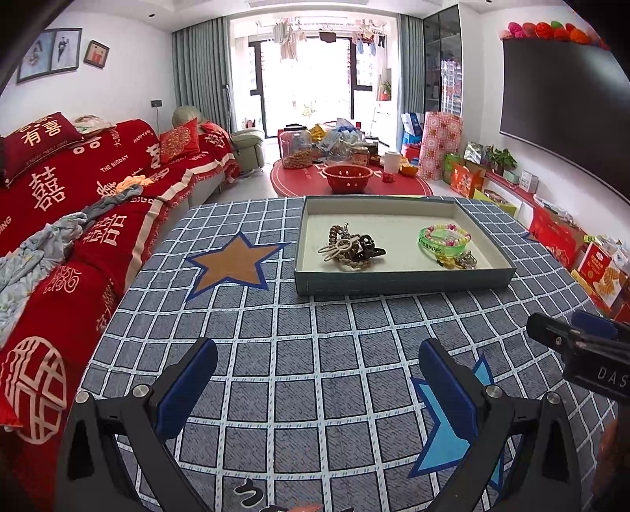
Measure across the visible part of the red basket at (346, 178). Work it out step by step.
True size ≈ 14.2 cm
Edges: (327, 178), (369, 178)
Apparent size = 369 − 327 = 42 px
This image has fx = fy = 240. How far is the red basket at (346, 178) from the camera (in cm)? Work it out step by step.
Distance from the camera = focal length × true size ÷ apparent size = 240 × 14.2 ÷ 42 = 81.1 cm
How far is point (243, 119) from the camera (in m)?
3.604
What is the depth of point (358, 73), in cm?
348.5
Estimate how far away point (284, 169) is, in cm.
113.2
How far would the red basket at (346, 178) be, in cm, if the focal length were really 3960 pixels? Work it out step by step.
Distance from the camera = focal length × true size ÷ apparent size = 3960 × 14.2 ÷ 42 = 1338.9 cm
